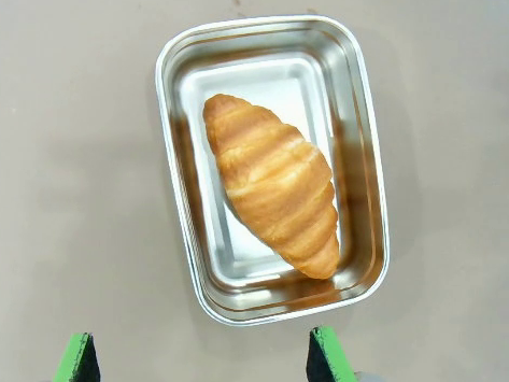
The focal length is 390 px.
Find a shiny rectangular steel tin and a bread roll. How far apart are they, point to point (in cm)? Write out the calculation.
Shiny rectangular steel tin: at (297, 67), depth ≈ 26.8 cm
Bread roll: at (276, 175), depth ≈ 25.0 cm
Difference in the image plane ≈ 8.8 cm
Depth difference = 26.8 − 25.0 = 1.8 cm
Straight-line distance = √(difference in the image plane² + depth difference²) = √(8.8² + 1.8²) = 9.0 cm
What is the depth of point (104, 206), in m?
0.283
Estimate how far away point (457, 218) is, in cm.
29.9
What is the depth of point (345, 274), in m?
0.287
